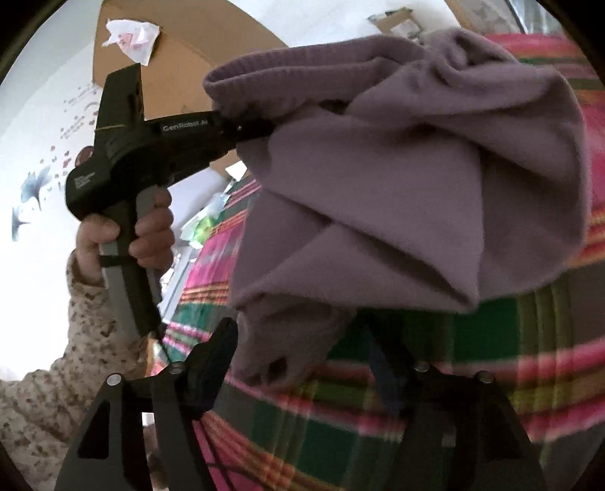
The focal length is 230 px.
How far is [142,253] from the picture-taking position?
134 millimetres

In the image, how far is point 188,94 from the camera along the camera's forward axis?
0.892 meters

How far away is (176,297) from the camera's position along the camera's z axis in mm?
989

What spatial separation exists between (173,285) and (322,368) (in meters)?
1.082

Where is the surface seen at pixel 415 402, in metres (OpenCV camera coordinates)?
(0.038, 0.047, 0.060)

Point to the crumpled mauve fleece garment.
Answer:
(397, 181)

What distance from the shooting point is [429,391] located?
0.063 metres

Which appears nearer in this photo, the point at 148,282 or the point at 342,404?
the point at 342,404

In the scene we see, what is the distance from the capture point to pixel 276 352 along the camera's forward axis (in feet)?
0.420

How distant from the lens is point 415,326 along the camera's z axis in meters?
0.108

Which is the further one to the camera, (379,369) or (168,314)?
(168,314)

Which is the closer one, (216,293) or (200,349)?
(200,349)

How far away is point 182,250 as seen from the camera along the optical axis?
1120 millimetres

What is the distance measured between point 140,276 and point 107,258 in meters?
0.028

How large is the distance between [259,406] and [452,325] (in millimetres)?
140

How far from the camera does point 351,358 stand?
124 millimetres

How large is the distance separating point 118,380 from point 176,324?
0.328 meters

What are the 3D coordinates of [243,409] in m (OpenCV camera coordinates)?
(-0.046, 0.120, 0.155)
